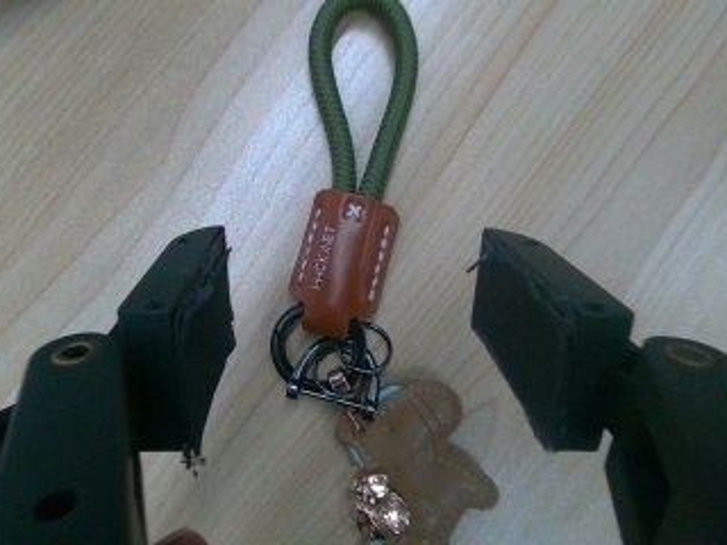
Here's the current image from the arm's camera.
Could you tell me how long the brown leather tag seen at (337, 278) is in the real world, in cm?
Approx. 3.9 cm
I'm wondering whether the brown leather tag seen at (337, 278) is less wide than 5.4 cm. Return a boolean.
True
For the log: distance between the tan charm seen at (380, 505) and the brown leather tag seen at (337, 278), in cm?
Approx. 6.7 cm
